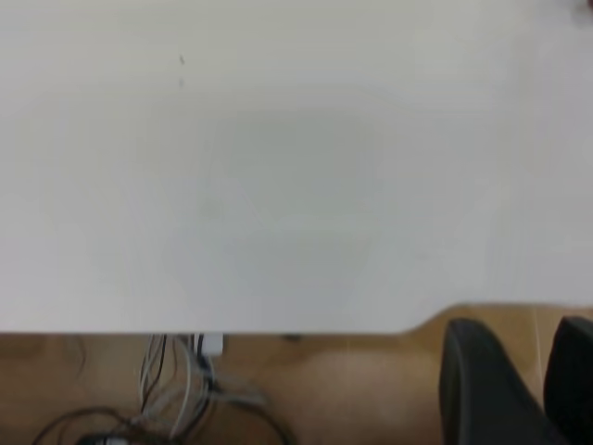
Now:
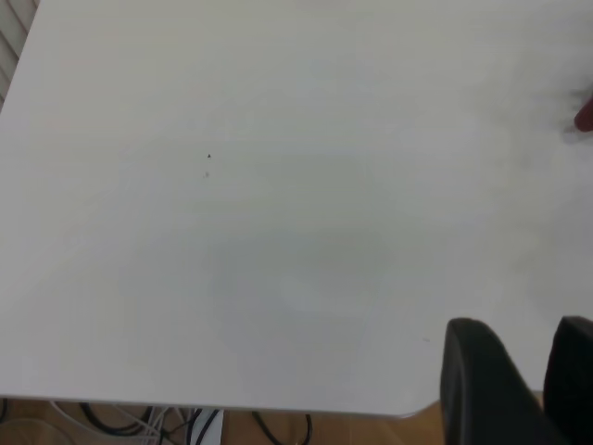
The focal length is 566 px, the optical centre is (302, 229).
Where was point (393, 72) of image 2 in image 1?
out of view
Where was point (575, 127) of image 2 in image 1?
[587, 7]
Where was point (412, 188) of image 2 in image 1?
[407, 88]
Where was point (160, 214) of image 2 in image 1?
[134, 129]
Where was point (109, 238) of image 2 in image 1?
[82, 159]
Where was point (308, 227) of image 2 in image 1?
[295, 138]
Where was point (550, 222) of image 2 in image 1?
[555, 119]
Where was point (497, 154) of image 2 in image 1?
[500, 43]
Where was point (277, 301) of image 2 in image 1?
[266, 220]
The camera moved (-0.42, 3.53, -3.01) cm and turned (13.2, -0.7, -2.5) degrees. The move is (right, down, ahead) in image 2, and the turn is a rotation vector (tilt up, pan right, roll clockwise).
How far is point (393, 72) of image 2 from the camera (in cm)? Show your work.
Same point in image 1: out of view, so can't triangulate
Depth ≈ 59.3 cm
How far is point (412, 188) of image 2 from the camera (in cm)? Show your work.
Same point in image 1: (407, 88)
Lens distortion: small
Corrected for the turn = (407, 88) rotated by (-13.2, 0.7, 2.5) degrees = (414, 226)
Disparity in y = 226 - 188 = 38 px
Pixels from centre = 226 - 229 = -3 px
Depth = (focal length · move down - pixels from centre · move ahead) / disparity = (566 · 3.53 - (-3) · (-3.01)) / 38 = (1997.98 - 9.03) / 38 = 1988.95 / 38 = 52.3 cm
